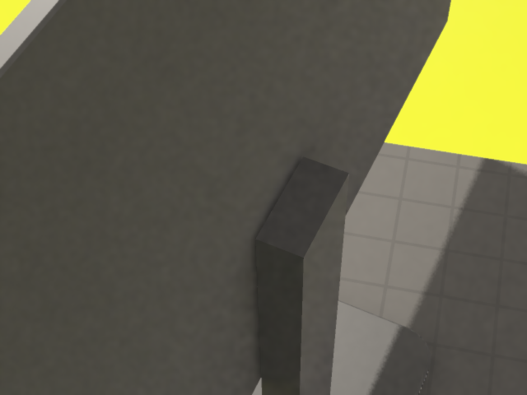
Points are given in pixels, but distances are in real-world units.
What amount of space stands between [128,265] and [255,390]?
0.400 m

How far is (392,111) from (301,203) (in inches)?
8.96

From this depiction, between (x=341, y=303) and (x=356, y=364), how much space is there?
0.171 ft

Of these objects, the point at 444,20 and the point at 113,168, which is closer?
the point at 113,168

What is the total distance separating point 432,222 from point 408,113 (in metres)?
0.950

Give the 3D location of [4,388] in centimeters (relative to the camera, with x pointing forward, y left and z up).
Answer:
(28.8, 7.4, -5.5)

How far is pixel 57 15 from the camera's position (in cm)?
24.4

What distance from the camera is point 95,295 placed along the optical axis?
0.326 m

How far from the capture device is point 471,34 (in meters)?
1.858

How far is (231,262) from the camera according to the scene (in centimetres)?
45.9

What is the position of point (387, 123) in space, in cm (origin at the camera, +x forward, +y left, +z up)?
(69.4, -8.6, 5.1)

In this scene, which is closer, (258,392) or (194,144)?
(194,144)

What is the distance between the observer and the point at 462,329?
0.761 meters

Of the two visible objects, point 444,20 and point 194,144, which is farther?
point 444,20

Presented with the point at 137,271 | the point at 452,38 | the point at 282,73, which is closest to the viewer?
the point at 137,271

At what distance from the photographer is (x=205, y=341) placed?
46.4cm

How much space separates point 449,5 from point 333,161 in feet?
0.783

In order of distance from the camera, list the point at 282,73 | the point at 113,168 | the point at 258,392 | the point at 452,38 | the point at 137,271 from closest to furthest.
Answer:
the point at 113,168 < the point at 137,271 < the point at 282,73 < the point at 258,392 < the point at 452,38

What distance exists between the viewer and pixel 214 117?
1.217ft

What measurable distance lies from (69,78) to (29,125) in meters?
0.019

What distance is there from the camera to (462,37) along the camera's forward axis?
1.855 meters

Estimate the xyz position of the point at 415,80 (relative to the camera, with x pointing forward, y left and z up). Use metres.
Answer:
(0.737, -0.111, 0.086)

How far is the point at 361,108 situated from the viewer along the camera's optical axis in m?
0.598
